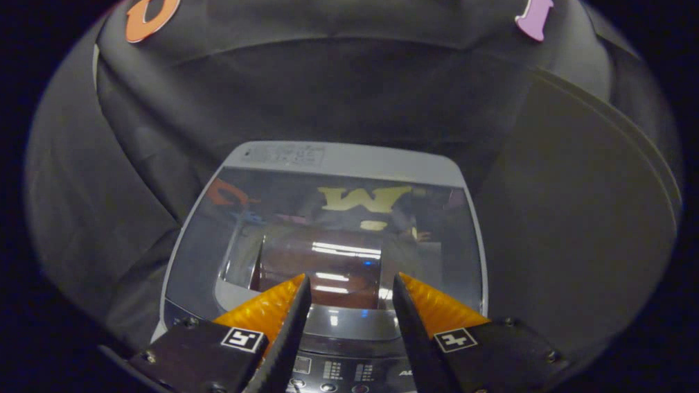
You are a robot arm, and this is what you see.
**Is point (437,330) nearer to the camera than point (428,32), or the other way round? Reply in plain English.**
Point (437,330) is nearer the lens.

**camera-to-point (258,133) minus camera-to-point (483,111) (centimeters)? Reply in plain English.**
Point (258,133) is farther by 9.9 cm.

**Give me the range from the camera to point (206,181). Measure in centimeters. Reply in plain English.**
76.8 cm or so.

**point (271,116) further than 130 cm from cam**
No

**How much distance separates the camera from point (429,128) (centimeters)? Reply in plain English.**
Maybe 56.0 cm.

